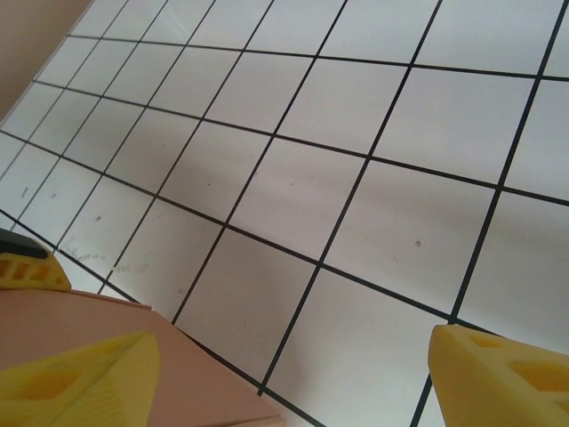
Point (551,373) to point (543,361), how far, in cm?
approximately 0.2 cm
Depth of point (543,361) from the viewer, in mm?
approximately 70 mm
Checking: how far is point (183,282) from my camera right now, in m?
approximately 0.317 m
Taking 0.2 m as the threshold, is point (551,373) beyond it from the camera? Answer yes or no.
no
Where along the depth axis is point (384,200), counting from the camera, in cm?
approximately 27.7 cm
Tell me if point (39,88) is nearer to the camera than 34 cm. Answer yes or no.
no
